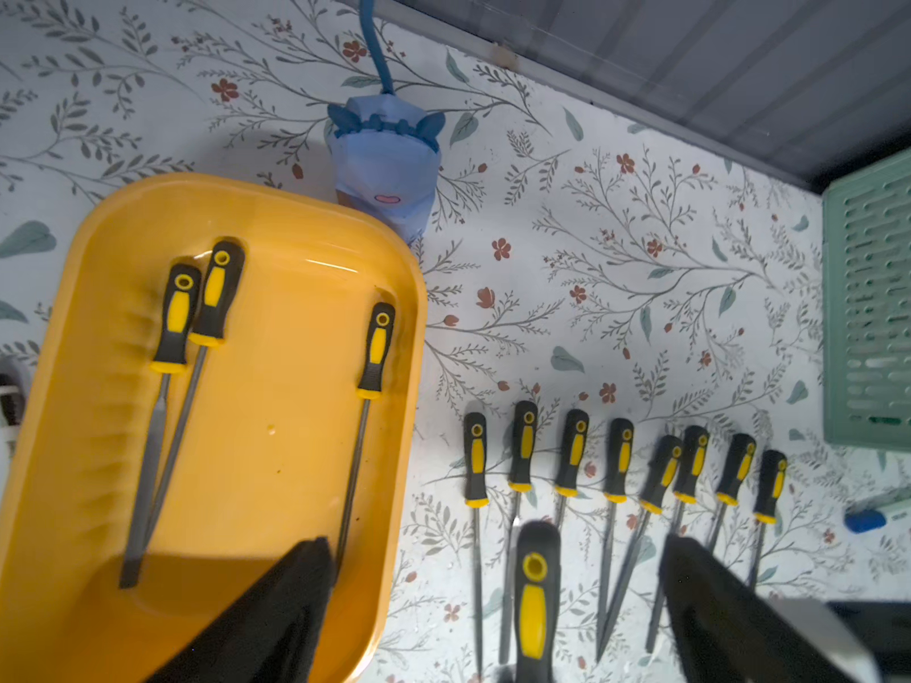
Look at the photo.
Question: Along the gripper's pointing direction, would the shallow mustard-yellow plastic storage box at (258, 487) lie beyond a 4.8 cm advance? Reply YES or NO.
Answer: YES

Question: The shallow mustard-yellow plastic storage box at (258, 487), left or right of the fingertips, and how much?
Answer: Close to 146 mm left.

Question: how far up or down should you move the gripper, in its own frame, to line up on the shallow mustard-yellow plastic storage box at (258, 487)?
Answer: Move the gripper 97 mm down.

